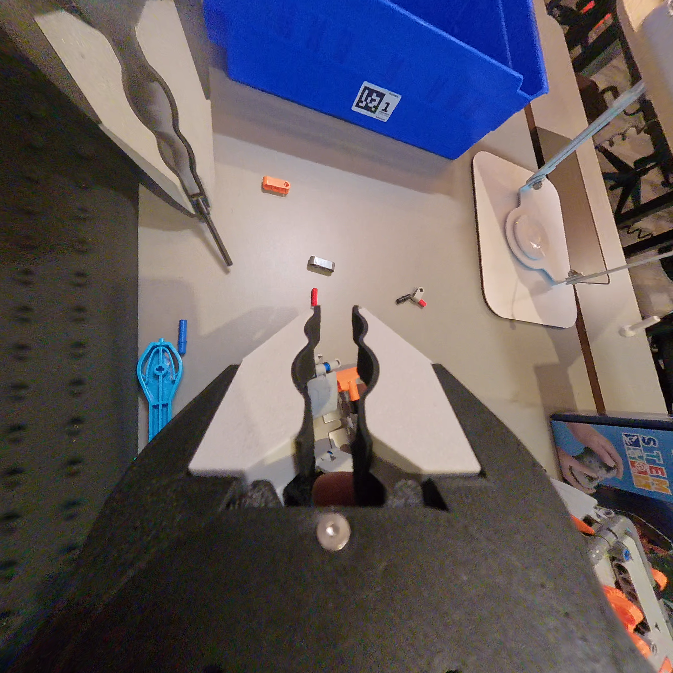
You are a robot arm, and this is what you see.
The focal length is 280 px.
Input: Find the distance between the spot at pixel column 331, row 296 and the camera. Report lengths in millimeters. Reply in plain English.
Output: 255 mm.
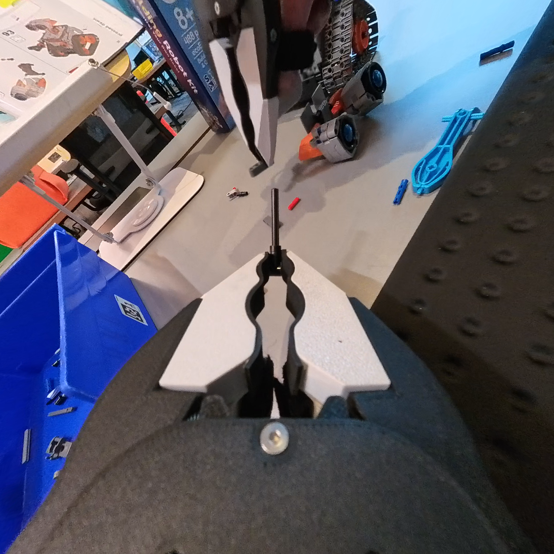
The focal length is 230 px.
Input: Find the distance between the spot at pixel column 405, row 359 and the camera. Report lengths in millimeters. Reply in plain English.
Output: 70 mm.
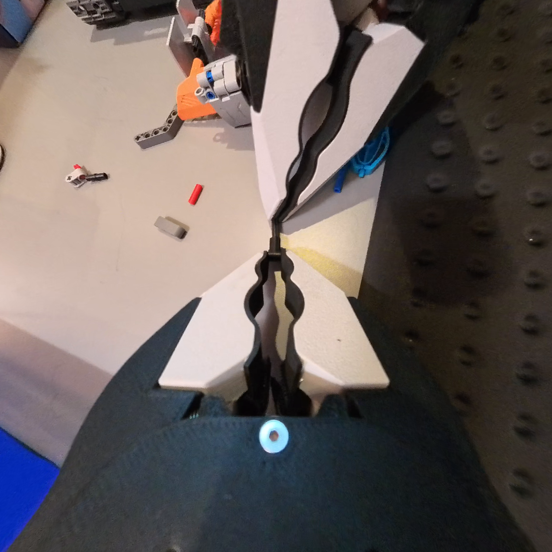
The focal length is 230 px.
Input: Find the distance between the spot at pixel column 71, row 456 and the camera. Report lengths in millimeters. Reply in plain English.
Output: 49 mm.
